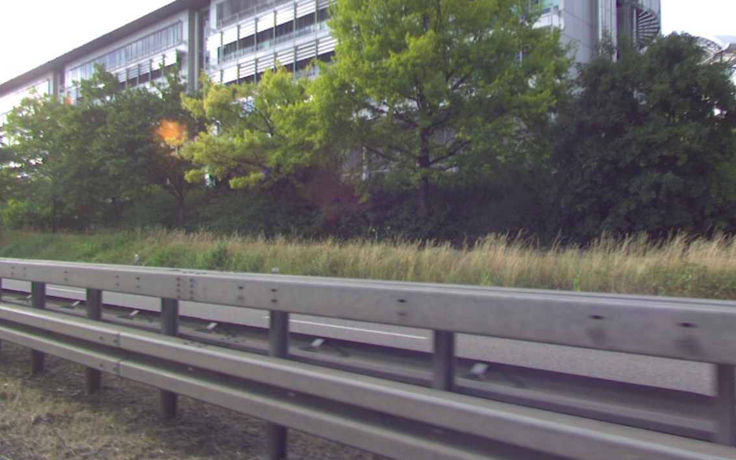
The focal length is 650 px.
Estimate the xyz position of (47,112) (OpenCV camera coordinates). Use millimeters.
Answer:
(-28916, -10368, 60296)

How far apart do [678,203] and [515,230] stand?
693 cm

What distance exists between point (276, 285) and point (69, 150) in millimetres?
36012

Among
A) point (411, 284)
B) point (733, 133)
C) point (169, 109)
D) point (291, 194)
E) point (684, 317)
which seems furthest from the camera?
point (169, 109)

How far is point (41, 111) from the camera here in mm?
57695

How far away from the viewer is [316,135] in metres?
31.7

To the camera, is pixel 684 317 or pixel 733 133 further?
pixel 733 133

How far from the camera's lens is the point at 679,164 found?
21521 mm

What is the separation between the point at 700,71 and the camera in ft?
67.8

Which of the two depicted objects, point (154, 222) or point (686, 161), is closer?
point (686, 161)

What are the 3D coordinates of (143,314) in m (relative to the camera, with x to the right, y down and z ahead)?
(-4.27, 1.58, 12.73)

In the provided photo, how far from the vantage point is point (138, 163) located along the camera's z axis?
1539 inches

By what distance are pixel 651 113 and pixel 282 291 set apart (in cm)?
1503

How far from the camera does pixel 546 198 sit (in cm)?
2342

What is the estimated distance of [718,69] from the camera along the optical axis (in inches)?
847

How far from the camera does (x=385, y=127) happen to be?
1125 inches

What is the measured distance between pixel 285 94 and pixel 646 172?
60.7 feet

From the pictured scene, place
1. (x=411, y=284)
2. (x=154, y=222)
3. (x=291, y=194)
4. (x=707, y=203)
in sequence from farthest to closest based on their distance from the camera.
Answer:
(x=154, y=222)
(x=291, y=194)
(x=707, y=203)
(x=411, y=284)

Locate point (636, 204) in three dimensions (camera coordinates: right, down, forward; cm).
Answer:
(910, -86, 2143)

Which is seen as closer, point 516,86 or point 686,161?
point 686,161

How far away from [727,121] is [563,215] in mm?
6742

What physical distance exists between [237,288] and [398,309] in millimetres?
7948

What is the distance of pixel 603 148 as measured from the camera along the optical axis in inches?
884
